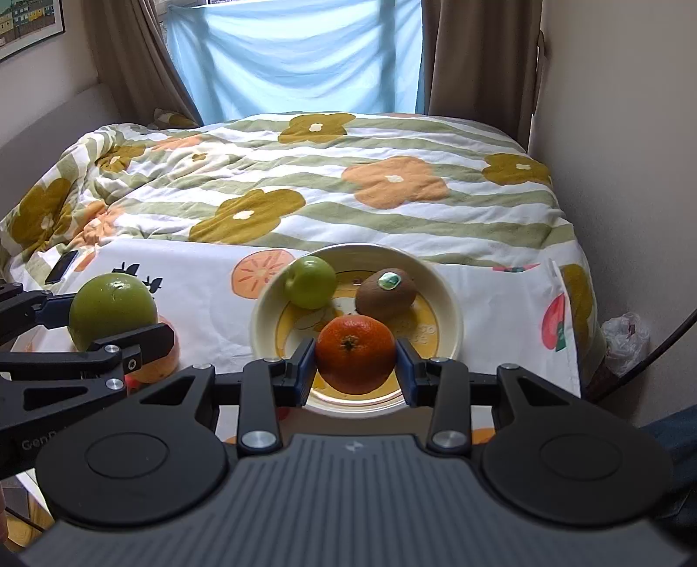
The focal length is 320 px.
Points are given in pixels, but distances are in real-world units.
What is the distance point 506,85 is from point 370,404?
142.3cm

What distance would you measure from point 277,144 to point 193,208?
0.408 meters

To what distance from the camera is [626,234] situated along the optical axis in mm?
633

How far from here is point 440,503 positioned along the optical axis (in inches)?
1.58

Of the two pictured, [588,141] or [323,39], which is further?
[323,39]

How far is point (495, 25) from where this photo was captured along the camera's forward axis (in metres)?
0.946

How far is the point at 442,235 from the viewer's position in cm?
69.8

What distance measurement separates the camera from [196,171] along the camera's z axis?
0.987 m

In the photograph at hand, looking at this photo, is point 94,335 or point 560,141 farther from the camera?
point 560,141

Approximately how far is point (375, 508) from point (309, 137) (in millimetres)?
1182

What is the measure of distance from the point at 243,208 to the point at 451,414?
0.826m

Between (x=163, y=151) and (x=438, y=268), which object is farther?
(x=163, y=151)

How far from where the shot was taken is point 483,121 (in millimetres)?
1278

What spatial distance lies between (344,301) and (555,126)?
3.791 ft

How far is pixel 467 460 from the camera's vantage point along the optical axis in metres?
0.051

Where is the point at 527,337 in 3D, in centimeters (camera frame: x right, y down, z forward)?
(18.5, 7.1, 30.3)

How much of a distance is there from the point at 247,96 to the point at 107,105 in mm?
813

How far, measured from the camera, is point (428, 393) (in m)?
0.095

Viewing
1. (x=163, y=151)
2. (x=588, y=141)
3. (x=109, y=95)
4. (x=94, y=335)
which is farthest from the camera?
(x=109, y=95)

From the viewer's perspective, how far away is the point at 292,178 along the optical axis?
0.886 metres

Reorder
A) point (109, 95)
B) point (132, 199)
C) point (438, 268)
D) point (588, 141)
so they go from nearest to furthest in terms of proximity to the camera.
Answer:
1. point (438, 268)
2. point (588, 141)
3. point (132, 199)
4. point (109, 95)

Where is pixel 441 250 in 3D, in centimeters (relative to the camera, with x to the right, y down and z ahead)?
(18.6, -4.2, 65.9)

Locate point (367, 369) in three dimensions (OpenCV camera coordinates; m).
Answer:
(0.006, 0.039, 0.122)
